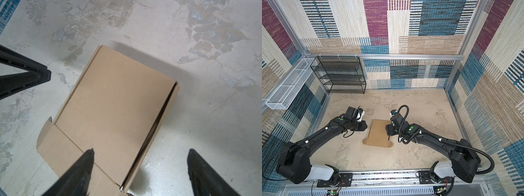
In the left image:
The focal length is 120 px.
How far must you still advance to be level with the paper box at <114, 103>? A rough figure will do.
Still 10 centimetres.
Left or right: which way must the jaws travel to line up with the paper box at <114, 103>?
Left, that's it.
